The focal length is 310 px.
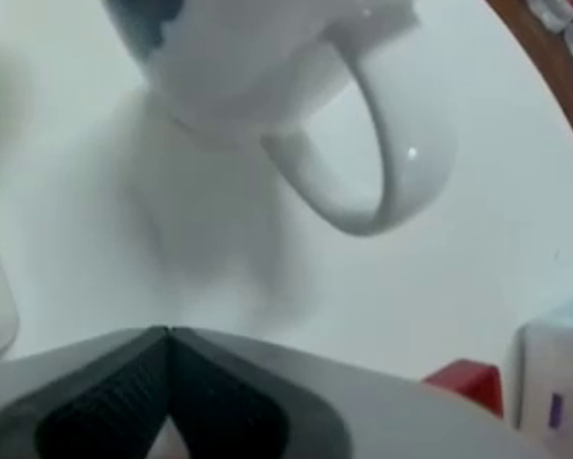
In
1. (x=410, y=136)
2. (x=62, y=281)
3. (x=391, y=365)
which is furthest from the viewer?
(x=391, y=365)

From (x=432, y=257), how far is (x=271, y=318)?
2.66 inches

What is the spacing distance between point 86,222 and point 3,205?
0.042 meters

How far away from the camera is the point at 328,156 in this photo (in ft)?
0.405

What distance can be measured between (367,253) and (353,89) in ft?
0.223

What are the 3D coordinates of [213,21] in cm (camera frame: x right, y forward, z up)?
(-0.9, 3.8, 3.0)

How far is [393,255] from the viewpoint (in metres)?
0.124

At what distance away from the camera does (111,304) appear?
10.0cm

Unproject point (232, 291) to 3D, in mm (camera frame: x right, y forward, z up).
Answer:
(-18, 110, -22)

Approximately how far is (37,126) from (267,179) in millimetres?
103

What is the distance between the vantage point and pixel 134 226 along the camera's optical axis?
0.104 metres

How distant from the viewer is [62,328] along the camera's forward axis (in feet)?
0.309

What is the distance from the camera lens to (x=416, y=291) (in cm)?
12.4

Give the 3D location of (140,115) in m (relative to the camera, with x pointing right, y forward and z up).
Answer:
(-0.057, 0.109, 0.046)

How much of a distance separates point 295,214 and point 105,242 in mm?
72

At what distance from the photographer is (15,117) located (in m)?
0.096

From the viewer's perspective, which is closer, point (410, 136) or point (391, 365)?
point (410, 136)

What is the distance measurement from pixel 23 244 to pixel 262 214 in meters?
0.097

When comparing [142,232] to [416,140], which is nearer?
[416,140]

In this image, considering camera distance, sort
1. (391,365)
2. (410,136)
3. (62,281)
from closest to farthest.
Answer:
(410,136)
(62,281)
(391,365)

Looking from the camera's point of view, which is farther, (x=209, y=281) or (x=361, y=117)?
(x=361, y=117)

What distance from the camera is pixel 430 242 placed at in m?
0.128

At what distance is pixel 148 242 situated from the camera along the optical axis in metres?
0.105
